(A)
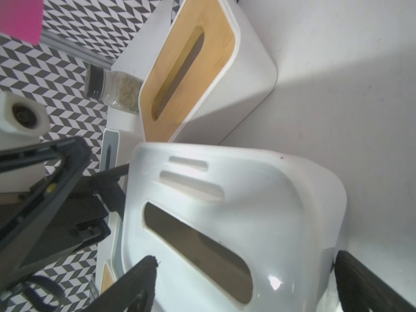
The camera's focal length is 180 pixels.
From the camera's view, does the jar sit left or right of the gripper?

left

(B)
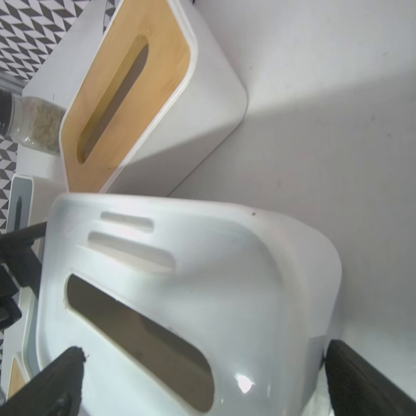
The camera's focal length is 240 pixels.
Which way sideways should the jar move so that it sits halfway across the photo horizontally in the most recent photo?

right

